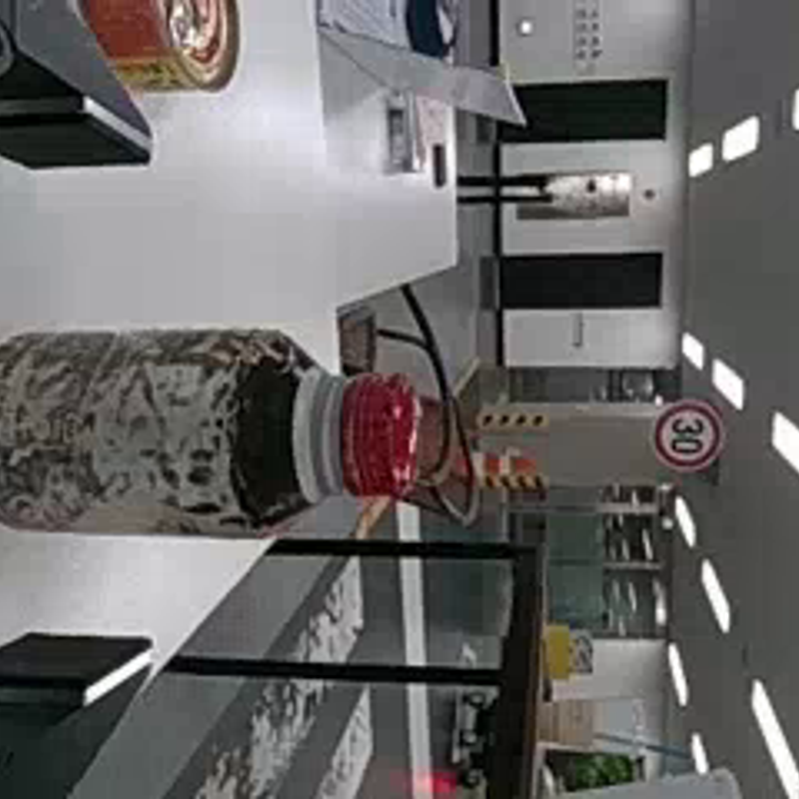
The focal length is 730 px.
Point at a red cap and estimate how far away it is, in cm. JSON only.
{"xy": [381, 434], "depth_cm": 21.6}
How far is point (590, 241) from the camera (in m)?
7.951
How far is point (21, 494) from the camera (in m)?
0.209
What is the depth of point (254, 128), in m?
0.426
